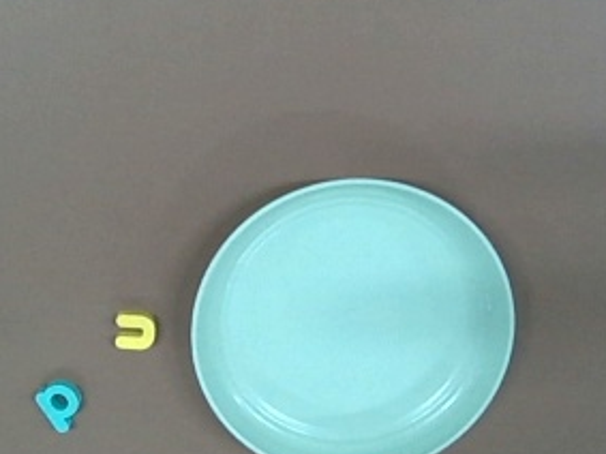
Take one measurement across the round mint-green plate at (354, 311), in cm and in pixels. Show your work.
Real size ≈ 19.7 cm
Opposite edges: (193, 327), (514, 327)
Size in the image = 514 − 193 = 321 px
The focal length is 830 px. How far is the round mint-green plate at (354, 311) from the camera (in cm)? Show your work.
Distance = focal length × real size ÷ size in the image = 830 × 19.7 ÷ 321 = 50.9 cm
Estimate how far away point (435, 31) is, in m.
0.481
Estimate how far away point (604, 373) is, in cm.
54.9
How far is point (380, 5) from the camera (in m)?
0.475
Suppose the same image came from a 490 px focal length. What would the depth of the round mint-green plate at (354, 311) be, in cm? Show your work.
Distance = focal length × real size ÷ size in the image = 490 × 19.7 ÷ 321 = 30.1 cm
